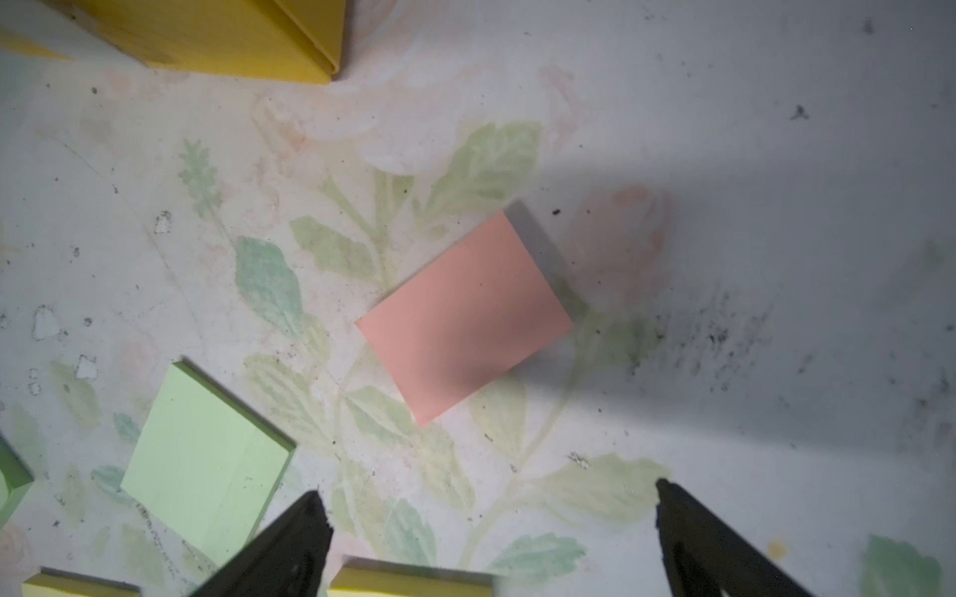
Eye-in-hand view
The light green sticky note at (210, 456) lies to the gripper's left.
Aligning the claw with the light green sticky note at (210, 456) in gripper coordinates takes 144 mm left and 50 mm down.
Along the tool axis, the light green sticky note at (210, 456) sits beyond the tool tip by 58 mm.
